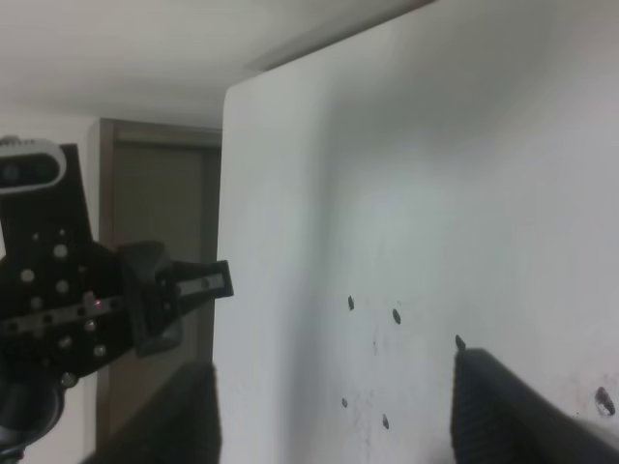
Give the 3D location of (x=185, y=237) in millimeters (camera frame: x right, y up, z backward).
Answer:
(-207, -2, -986)

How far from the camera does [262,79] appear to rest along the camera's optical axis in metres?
0.738

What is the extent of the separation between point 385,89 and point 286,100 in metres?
0.214

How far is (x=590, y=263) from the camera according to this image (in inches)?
10.75

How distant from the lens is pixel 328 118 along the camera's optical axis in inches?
21.86

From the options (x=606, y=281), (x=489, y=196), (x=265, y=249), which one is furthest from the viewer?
(x=265, y=249)

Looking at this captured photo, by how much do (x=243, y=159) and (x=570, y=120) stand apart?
1.834ft

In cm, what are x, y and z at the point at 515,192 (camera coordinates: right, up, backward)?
(11.4, 2.3, -31.9)

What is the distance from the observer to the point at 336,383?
514 millimetres

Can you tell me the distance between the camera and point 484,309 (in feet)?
1.114

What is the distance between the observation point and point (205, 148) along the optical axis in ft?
3.261

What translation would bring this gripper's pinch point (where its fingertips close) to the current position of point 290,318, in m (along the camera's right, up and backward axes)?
(-0.023, -0.057, -0.498)

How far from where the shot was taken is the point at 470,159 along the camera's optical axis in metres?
0.358

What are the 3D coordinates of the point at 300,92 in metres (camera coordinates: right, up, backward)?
(-0.008, 0.153, -0.622)

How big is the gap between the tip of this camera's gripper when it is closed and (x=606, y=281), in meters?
0.194

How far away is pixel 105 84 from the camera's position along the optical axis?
691mm

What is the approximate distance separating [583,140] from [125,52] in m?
0.469

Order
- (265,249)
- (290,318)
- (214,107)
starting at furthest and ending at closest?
(214,107) → (265,249) → (290,318)

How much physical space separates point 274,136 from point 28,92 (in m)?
0.308

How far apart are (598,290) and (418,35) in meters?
0.238

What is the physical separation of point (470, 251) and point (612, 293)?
0.100 m

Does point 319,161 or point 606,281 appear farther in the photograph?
point 319,161

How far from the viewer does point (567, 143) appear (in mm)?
290

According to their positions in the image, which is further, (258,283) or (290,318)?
(258,283)

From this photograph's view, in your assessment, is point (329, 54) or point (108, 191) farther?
point (108, 191)

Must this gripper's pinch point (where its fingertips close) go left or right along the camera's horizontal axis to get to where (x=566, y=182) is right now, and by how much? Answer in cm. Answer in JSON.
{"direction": "right", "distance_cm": 12.2}

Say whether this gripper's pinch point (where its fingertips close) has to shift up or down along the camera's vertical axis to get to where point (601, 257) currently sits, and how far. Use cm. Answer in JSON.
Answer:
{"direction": "up", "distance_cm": 2.1}
